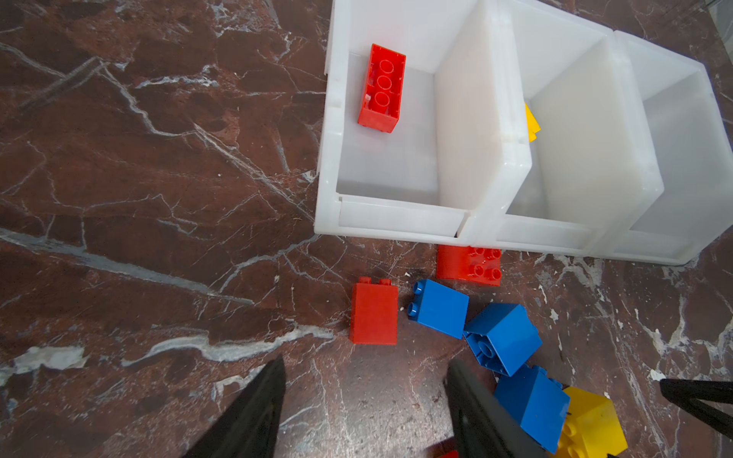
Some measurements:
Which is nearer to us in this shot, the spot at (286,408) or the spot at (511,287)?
spot at (286,408)
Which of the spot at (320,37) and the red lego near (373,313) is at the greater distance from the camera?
spot at (320,37)
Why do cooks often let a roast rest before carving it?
Resting helps the meat hold on to its juices when it is cut.
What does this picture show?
Red, blue and yellow toy building blocks lie on a dark reddish-brown, marble-patterned surface beside a white divided container that holds a few of them, with dark gripper fingers at the bottom edge.
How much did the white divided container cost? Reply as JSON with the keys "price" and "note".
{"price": null, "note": "The photo doesn't show what the container cost, so I can't tell."}
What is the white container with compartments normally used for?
It is normally used for storing and sorting small items into separate sections.
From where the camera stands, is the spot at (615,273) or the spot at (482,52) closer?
spot at (482,52)
